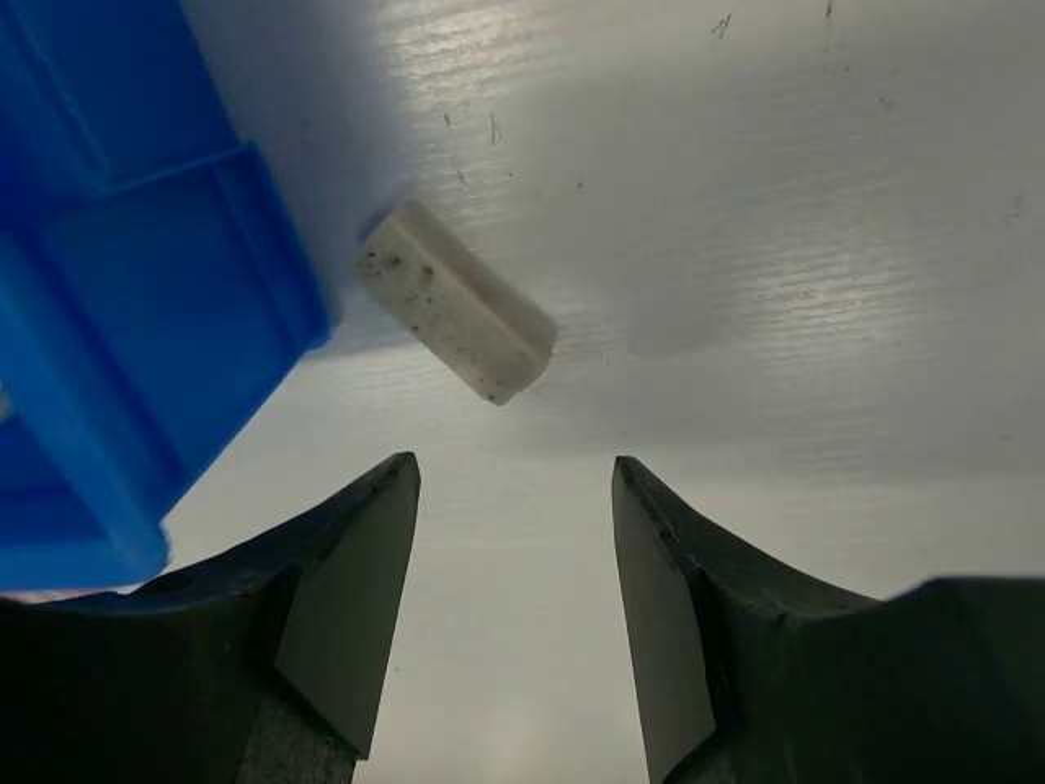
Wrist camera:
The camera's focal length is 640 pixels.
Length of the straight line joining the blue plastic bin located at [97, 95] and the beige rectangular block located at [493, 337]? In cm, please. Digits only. 9.1
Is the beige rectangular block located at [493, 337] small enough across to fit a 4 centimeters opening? yes
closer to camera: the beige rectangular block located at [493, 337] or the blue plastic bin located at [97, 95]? blue plastic bin
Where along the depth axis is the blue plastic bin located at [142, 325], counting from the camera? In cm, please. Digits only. 11.0
